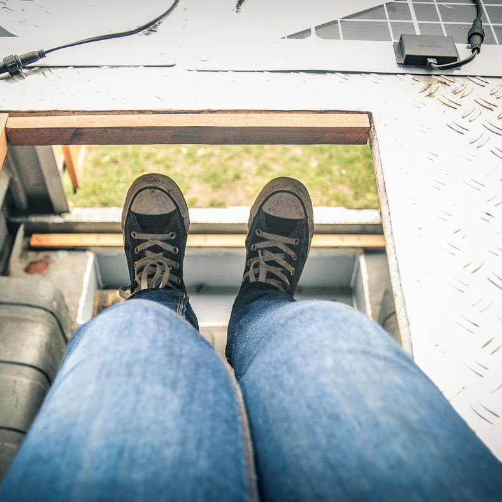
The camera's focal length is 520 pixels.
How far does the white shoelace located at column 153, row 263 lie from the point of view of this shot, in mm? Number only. 851
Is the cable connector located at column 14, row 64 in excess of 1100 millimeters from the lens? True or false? false
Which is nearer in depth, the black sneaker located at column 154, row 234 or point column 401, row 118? point column 401, row 118
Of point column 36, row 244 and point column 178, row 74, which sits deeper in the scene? point column 36, row 244
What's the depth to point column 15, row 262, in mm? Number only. 1164
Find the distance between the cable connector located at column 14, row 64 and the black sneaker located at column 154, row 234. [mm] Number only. 337
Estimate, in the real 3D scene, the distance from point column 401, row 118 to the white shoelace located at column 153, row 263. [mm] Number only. 444
